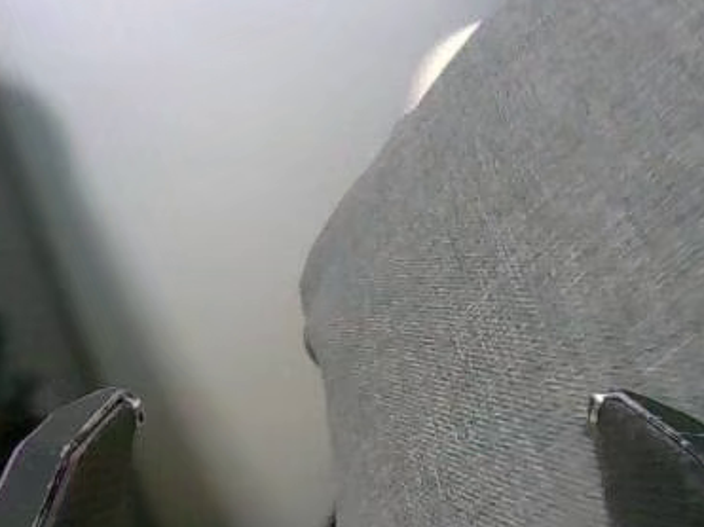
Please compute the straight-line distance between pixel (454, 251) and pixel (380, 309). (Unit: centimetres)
2.6

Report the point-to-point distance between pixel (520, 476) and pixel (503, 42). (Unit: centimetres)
10.6

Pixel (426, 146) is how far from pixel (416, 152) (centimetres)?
0.4

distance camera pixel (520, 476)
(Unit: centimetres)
12.7

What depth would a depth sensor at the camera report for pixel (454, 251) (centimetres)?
16.4

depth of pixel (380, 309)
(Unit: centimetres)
18.1

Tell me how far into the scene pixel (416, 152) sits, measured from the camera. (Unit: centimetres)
19.9

